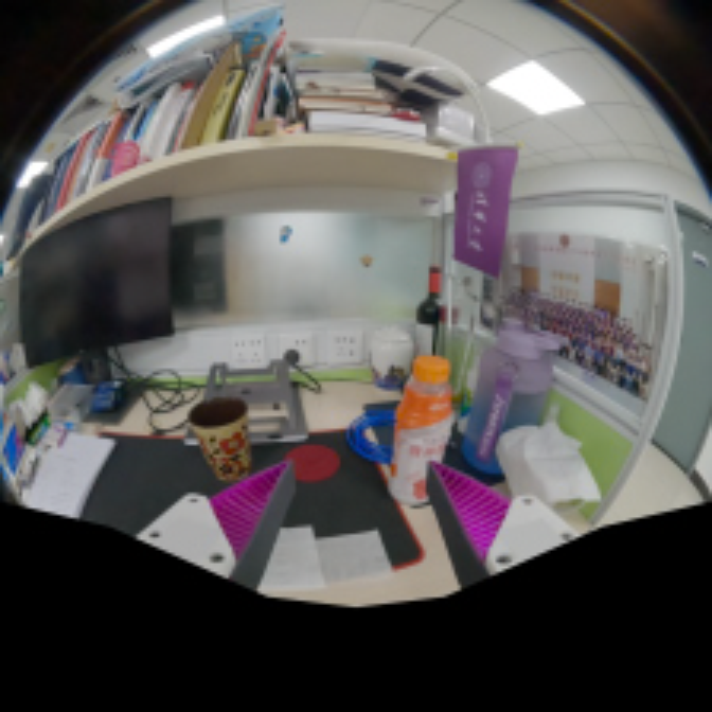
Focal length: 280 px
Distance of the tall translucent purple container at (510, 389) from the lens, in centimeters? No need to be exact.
32 cm
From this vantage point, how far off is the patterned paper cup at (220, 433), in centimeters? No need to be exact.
31 cm
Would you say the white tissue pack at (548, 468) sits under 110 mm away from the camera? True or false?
false
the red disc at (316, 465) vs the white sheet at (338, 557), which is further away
the red disc
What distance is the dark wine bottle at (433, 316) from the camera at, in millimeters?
617 mm
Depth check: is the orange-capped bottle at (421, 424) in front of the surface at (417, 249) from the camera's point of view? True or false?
true
